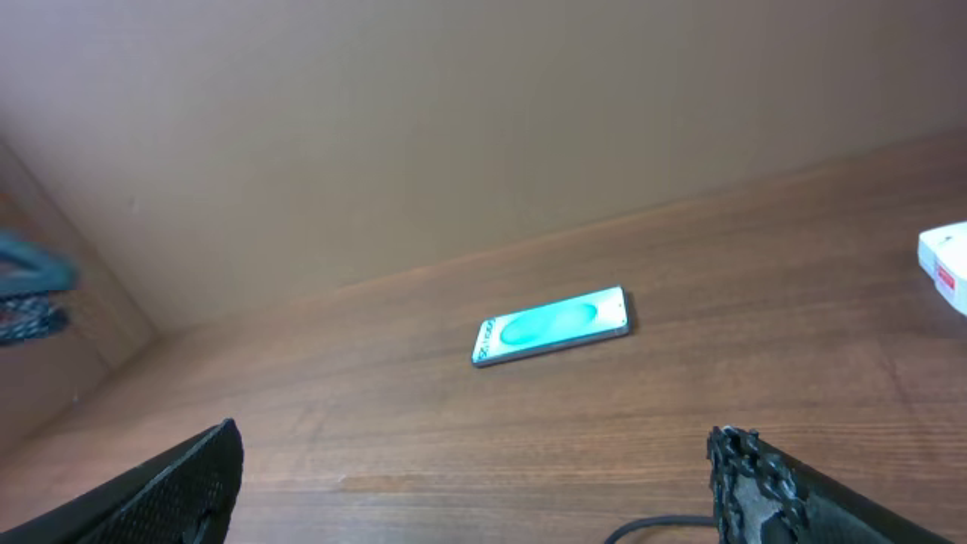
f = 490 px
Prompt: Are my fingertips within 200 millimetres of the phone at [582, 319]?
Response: no

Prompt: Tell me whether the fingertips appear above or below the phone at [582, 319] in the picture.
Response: below

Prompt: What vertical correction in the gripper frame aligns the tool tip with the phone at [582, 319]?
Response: down 150 millimetres

